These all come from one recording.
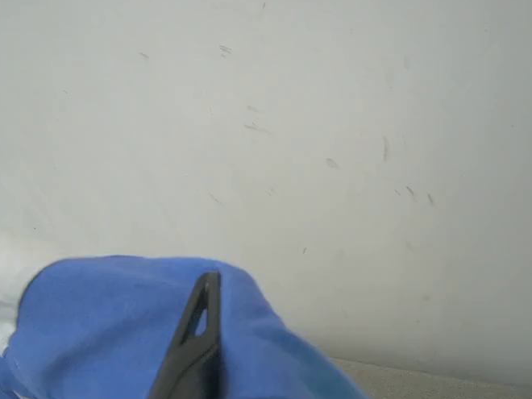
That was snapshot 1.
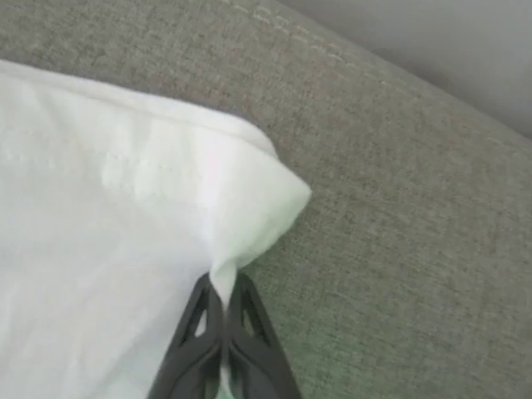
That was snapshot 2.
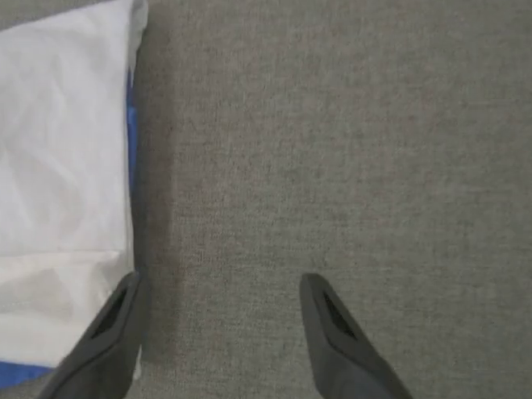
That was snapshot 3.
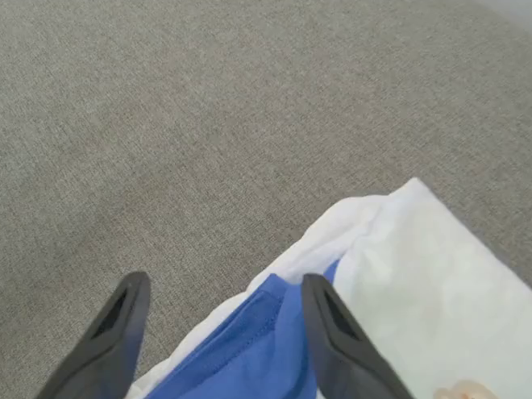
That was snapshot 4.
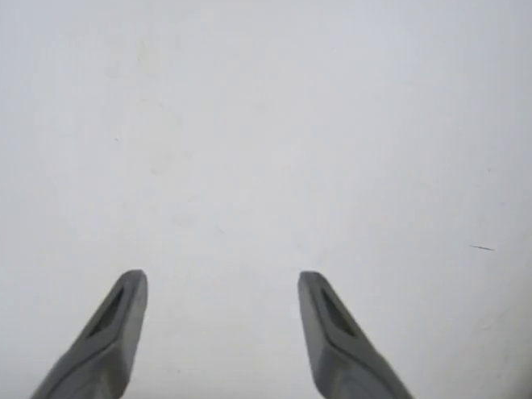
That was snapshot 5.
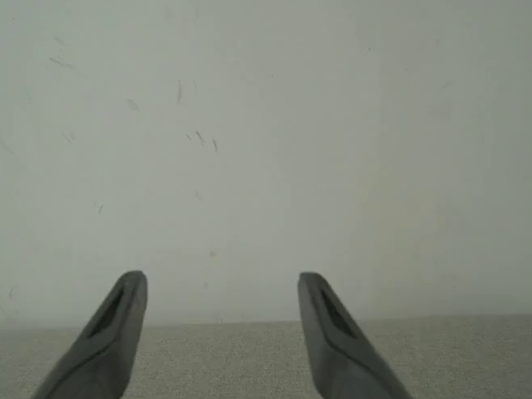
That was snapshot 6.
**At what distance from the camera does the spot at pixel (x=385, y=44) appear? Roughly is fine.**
47cm

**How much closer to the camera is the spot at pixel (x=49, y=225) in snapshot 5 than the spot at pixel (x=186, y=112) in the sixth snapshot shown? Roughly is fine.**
11cm

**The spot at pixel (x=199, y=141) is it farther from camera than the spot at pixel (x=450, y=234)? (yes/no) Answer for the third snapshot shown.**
Yes

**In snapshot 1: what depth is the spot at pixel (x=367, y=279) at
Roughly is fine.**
56cm

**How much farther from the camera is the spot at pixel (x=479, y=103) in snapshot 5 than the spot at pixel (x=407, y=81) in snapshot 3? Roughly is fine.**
29cm

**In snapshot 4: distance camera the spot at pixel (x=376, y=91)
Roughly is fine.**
26cm

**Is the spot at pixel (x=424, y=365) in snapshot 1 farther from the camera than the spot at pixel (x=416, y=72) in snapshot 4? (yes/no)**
Yes

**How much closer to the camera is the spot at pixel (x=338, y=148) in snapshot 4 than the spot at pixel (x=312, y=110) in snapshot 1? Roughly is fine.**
23cm

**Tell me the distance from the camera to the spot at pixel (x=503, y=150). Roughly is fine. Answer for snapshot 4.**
24cm

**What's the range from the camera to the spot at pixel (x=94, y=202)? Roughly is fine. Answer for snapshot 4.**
23cm

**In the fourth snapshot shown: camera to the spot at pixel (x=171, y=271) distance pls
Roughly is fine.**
21cm

